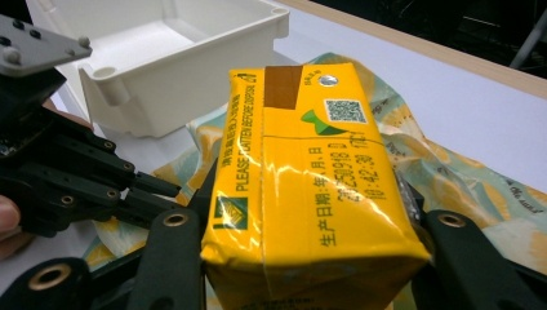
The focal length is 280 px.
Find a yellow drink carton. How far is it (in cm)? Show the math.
Pixel: (310, 181)
Endpoints: (213, 186), (397, 186)
Span in pixels = 397 - 213 = 184 px
Actual span ≈ 4.9 cm
Distance from the camera = focal length · actual span / span in pixels = 280 · 4.9 / 184 = 7.5 cm
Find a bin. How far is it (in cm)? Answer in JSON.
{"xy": [160, 58], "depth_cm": 21.7}
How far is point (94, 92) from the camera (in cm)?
21.6
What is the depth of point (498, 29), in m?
1.605
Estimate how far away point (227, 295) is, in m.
0.075
